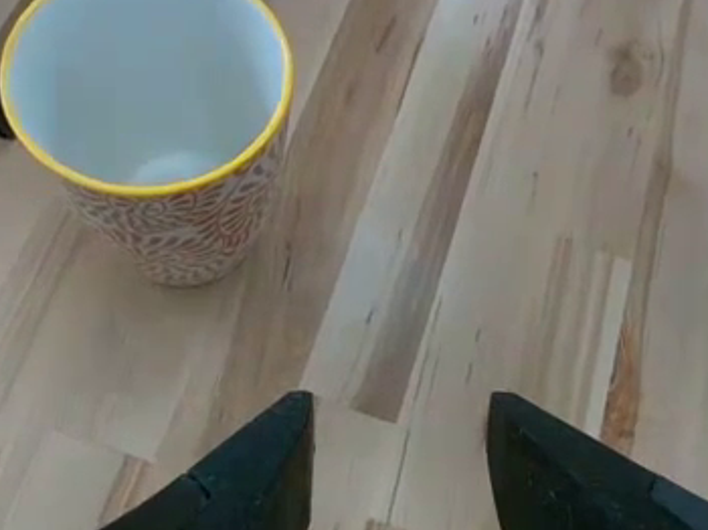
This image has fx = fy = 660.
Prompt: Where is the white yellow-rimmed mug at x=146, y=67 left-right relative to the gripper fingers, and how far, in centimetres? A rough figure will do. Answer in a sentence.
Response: Taken left-right from the claw, the white yellow-rimmed mug at x=146, y=67 is located 9 centimetres to the left.

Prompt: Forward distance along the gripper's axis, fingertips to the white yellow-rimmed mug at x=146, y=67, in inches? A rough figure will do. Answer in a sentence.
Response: Along where the gripper points, the separation between its tips and the white yellow-rimmed mug at x=146, y=67 is 6 inches.

